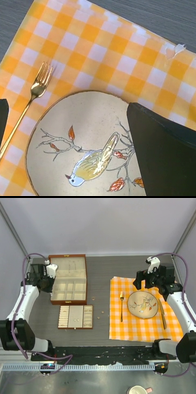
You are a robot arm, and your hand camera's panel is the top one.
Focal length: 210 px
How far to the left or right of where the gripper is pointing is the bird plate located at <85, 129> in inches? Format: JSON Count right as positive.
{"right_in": 1.0}

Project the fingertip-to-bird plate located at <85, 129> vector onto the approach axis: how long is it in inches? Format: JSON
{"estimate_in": 2.6}

